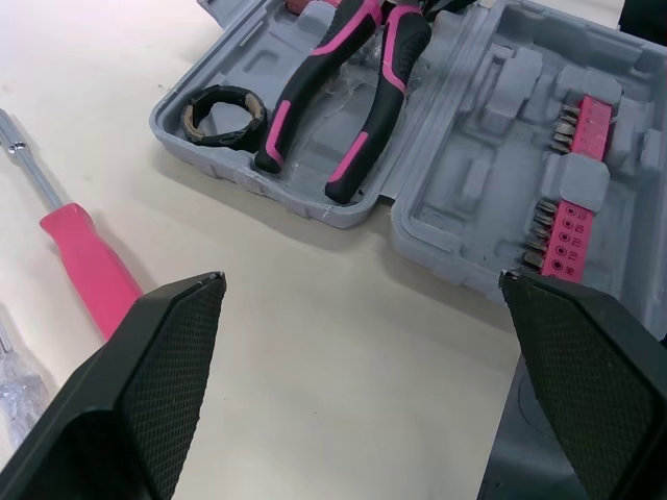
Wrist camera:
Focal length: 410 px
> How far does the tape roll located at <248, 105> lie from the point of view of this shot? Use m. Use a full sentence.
In this image, the depth of the tape roll located at <248, 105> is roughly 0.225m.
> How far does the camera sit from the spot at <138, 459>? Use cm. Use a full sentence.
From where the picture was taken, the spot at <138, 459> is about 6.1cm away.
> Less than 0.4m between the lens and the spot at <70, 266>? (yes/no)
yes
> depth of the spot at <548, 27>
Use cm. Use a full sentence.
Relative to the camera, the spot at <548, 27> sits at a depth of 25.8cm.
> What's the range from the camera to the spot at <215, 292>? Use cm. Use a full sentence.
The distance between the lens and the spot at <215, 292> is 9.5cm.
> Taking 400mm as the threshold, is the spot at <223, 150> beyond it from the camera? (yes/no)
no
